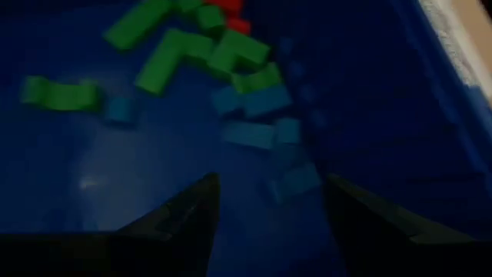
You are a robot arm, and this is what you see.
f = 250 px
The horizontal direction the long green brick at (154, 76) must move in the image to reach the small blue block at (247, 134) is right.
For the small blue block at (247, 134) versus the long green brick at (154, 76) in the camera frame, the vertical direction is down.
